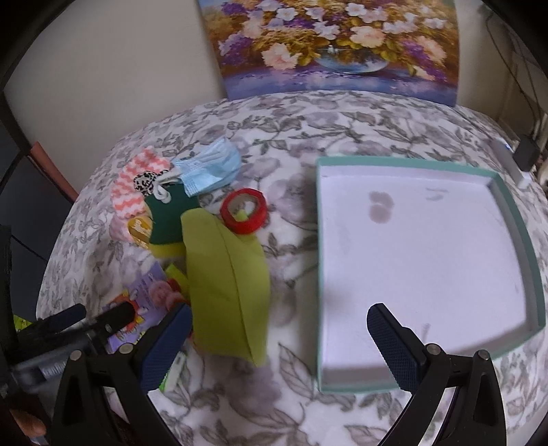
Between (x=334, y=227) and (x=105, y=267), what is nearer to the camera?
(x=334, y=227)

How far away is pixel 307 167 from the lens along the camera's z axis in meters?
0.265

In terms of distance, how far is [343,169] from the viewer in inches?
9.23

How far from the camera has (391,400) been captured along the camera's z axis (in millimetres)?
122

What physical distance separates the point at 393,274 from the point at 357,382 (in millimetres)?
103

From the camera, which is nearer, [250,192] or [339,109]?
[250,192]

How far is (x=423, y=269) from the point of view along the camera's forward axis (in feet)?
0.559

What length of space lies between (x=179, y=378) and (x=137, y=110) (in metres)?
0.795

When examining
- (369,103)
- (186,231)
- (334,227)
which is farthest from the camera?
(369,103)

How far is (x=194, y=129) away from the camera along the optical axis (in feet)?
1.316

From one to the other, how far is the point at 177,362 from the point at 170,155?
37.6 centimetres

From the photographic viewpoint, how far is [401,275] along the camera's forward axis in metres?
0.173

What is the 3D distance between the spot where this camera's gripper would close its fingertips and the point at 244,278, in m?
0.047

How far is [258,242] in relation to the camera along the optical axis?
22.1cm

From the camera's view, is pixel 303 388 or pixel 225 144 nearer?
pixel 303 388

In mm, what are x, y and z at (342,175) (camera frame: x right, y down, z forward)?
(80, -81, 241)

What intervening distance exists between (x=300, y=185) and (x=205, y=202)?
0.420ft

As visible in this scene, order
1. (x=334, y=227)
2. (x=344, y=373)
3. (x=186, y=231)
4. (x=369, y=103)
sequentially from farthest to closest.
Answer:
(x=369, y=103)
(x=334, y=227)
(x=186, y=231)
(x=344, y=373)

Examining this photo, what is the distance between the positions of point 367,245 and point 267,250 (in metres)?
0.102

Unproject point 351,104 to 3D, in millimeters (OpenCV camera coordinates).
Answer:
(146, -271, 336)

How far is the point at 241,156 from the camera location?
0.306 meters

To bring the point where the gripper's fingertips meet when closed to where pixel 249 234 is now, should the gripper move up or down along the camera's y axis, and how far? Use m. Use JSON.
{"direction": "up", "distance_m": 0.045}

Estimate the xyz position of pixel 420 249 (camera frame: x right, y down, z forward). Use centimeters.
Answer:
(14.6, 0.8, 18.0)

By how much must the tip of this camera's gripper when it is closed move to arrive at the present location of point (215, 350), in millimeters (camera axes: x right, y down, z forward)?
(-47, 44, 8)

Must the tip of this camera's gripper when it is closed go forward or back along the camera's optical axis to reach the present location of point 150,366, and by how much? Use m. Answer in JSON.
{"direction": "back", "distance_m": 0.070}

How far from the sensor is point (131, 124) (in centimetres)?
55.3

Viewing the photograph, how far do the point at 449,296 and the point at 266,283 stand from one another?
7.20 inches
